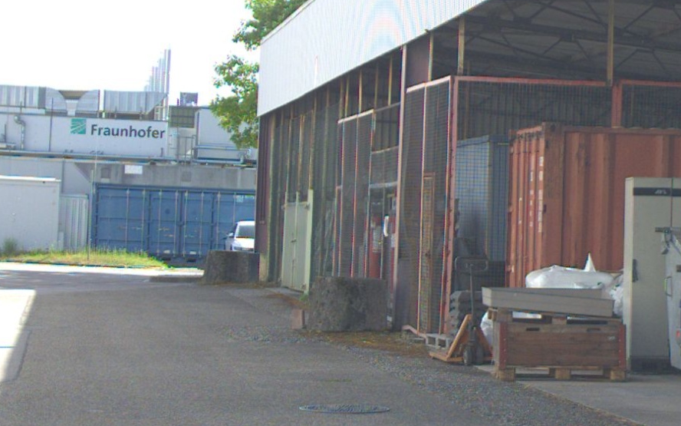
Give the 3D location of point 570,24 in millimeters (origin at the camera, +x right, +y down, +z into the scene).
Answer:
(4120, -3331, 46893)

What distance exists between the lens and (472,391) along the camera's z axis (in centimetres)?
2335

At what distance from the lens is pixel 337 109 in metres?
51.5

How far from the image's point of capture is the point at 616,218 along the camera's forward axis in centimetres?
2906

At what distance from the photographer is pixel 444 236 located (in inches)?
1316

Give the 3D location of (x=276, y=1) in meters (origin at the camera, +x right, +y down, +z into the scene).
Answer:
(-1.76, -5.80, 72.70)

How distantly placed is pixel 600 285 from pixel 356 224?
19.2 metres

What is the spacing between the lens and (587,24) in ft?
158

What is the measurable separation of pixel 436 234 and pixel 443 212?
0.35 m

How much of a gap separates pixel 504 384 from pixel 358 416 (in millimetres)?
4407

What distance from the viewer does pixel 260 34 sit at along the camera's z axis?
72448mm

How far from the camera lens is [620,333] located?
24.9 m

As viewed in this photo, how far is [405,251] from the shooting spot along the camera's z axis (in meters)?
39.6

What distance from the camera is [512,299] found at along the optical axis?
29940 mm

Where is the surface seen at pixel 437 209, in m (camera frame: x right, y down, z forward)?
(1.31, -0.05, 35.29)
